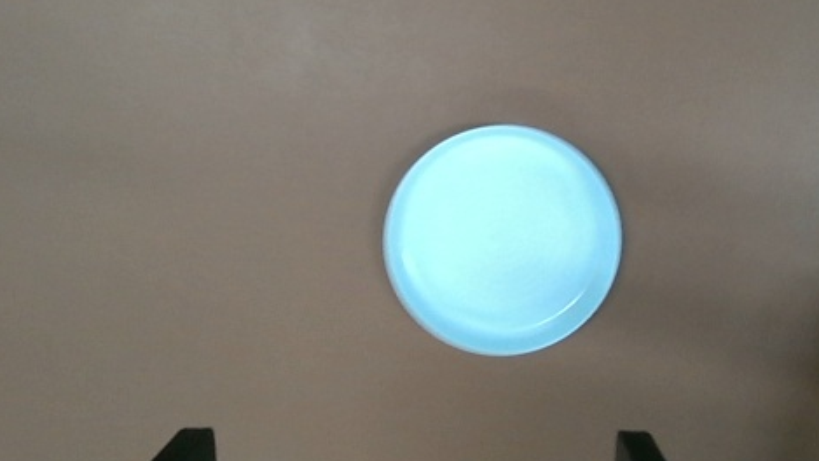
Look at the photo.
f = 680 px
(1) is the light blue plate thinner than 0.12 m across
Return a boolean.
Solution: false
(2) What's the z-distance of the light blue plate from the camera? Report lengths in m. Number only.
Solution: 0.550
